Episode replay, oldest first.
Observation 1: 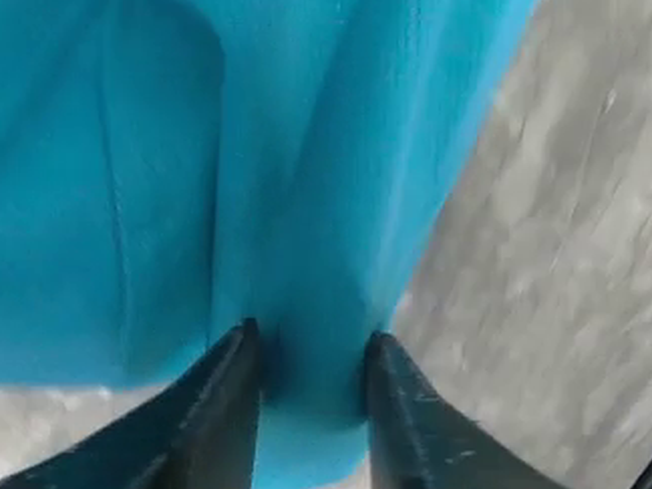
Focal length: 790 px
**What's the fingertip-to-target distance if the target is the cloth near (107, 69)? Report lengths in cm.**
6.2 centimetres

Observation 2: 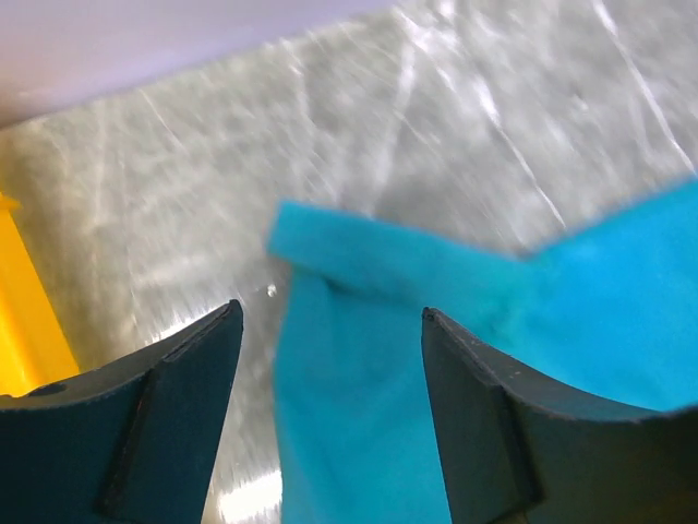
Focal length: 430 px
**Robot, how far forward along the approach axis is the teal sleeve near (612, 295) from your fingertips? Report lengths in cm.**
7.3 centimetres

